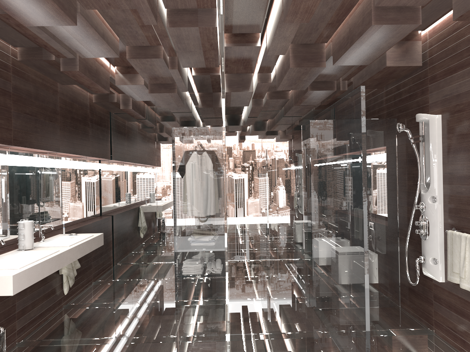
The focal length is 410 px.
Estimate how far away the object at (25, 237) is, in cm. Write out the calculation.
Edge pixels: (25, 220), (26, 250)
Actual span ≈ 26.7 cm
Apparent span = √((26 - 25)² + (250 - 220)²) = 30 px
Distance = focal length · actual span / apparent span = 410 · 26.7 / 30 = 364.9 cm
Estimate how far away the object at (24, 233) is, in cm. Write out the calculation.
Edge pixels: (25, 220), (26, 249)
Actual span ≈ 26.5 cm
Apparent span = √((26 - 25)² + (249 - 220)²) = 29 px
Distance = focal length · actual span / apparent span = 410 · 26.5 / 29 = 374.7 cm
